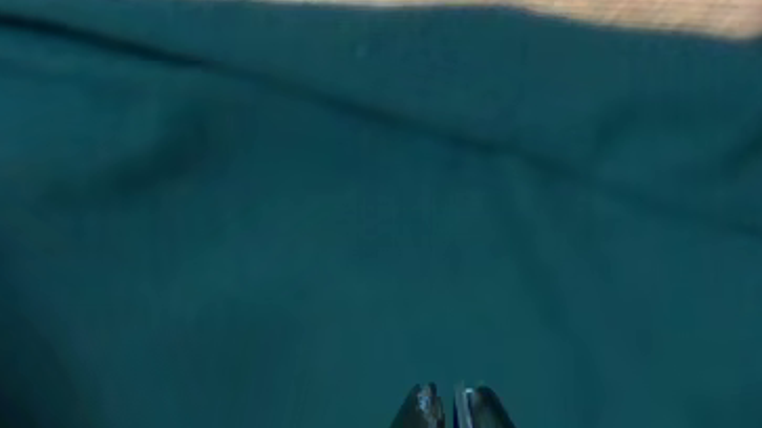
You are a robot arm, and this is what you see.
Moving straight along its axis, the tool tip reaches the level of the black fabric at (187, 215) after 11 cm.
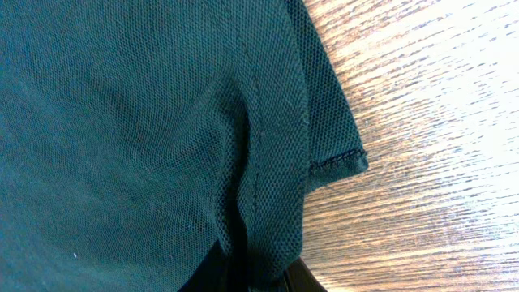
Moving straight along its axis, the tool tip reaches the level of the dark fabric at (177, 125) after 1 cm.
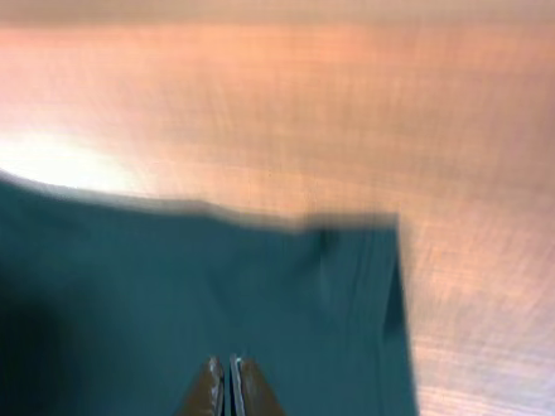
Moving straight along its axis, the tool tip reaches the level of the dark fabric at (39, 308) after 17 cm.
